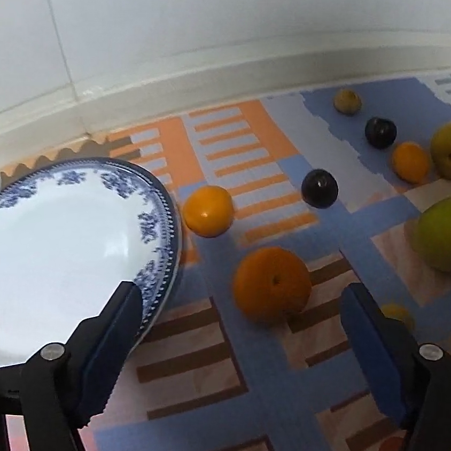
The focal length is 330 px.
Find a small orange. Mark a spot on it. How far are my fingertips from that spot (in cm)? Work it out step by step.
Where the fingertips would meet: pixel (240, 286), depth: about 13.1 cm
Small orange: pixel (272, 285), depth: about 15.7 cm
Ahead = object depth - fingertip depth = 15.7 - 13.1 = 2.6 cm
Right of the fingertips: about 1.6 cm
Down from the fingertips: about 0.7 cm
Distance = sqrt(ahead^2 + right^2 + down^2) = sqrt(2.6^2 + 1.6^2 + 0.7^2) = 3.1 cm
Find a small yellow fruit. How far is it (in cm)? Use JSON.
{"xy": [347, 102], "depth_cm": 31.6}
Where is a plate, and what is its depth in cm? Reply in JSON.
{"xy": [44, 254], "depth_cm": 21.3}
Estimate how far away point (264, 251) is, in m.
0.170
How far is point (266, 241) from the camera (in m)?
0.215
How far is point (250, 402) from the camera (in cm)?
14.2
